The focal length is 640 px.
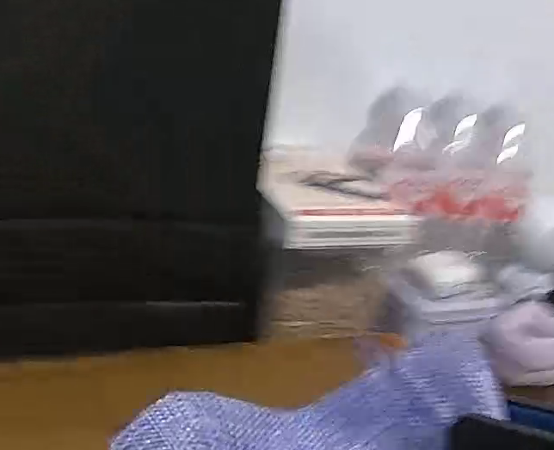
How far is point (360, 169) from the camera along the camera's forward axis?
57.2 centimetres

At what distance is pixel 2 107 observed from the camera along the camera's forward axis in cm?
36.3

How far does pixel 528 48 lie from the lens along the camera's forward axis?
0.60 metres

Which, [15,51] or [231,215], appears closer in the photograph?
[15,51]

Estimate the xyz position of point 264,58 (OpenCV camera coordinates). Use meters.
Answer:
(-0.006, -0.107, 0.402)

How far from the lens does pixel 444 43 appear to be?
1.867 feet

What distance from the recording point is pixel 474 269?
1.791 ft

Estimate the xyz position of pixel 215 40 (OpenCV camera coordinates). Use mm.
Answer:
(-35, -116, 389)

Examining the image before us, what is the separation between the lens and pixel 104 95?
1.253 feet

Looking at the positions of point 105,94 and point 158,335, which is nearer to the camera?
point 105,94

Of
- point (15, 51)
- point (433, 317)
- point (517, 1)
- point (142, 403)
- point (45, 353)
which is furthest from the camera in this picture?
point (517, 1)

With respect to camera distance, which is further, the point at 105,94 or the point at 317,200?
the point at 317,200

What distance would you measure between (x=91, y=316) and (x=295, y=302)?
0.496ft

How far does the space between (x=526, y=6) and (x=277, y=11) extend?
0.32 metres

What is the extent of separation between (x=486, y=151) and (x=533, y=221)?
0.09 meters

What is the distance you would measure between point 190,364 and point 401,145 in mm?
298

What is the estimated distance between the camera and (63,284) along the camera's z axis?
1.371 ft

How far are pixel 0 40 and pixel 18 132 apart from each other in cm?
5.9

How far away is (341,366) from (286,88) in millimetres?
239

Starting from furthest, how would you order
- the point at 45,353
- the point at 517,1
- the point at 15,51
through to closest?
the point at 517,1 → the point at 45,353 → the point at 15,51

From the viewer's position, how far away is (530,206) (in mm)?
636

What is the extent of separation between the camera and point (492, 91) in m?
0.61

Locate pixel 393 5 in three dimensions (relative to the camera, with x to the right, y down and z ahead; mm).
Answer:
(105, -195, 538)
